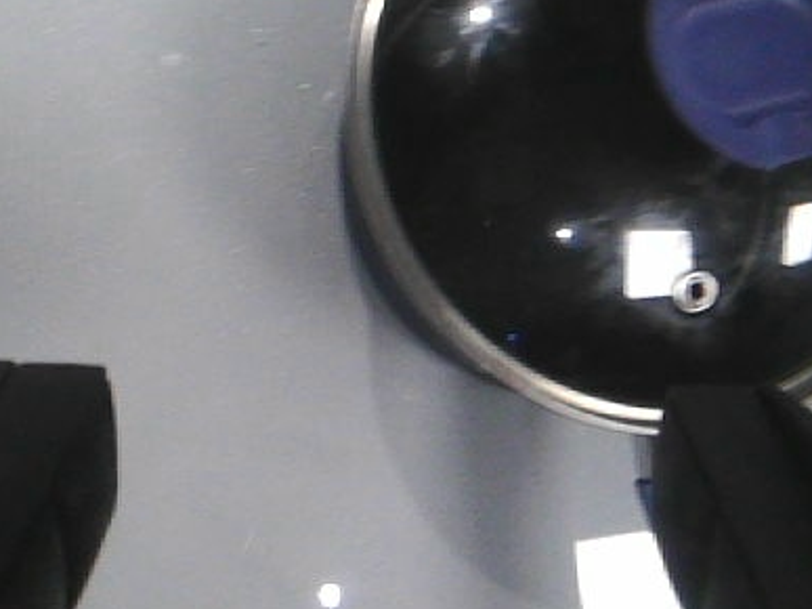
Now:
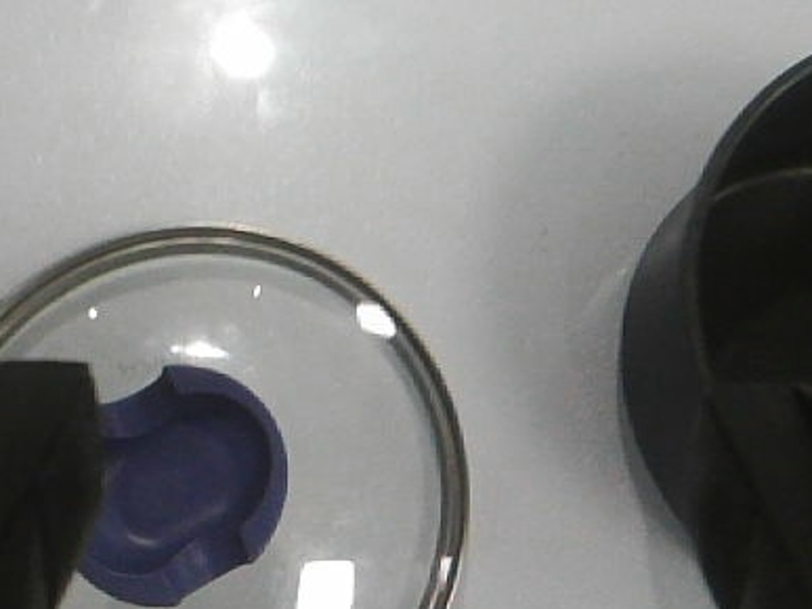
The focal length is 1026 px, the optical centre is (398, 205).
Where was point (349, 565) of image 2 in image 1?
hidden
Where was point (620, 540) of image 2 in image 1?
[336, 340]
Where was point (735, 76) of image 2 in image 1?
out of view
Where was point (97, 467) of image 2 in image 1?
on the gripper
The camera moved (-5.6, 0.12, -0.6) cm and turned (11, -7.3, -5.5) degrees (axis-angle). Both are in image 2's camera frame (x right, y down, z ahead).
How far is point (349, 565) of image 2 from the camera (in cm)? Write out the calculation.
Match in image 1: hidden, so can't triangulate
Depth ≈ 32.3 cm
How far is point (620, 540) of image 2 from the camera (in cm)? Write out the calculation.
Match in image 1: (336, 340)
Lens distortion: small
Without the rotation = (336, 340) rotated by (-11, 7.3, 5.5) degrees = (444, 547)
Shift in x = 444 − 620 = -176 px
Pixels from centre = 444 − 398 = 46 px
Depth = (focal length × move right − pixels from centre × move ahead) ÷ shift = (1026 × (-5.6) − 46 × (-0.6)) ÷ (-176) = (-5745.6 − (-27.6)) ÷ (-176) = -5718 ÷ (-176) = 32.5 cm
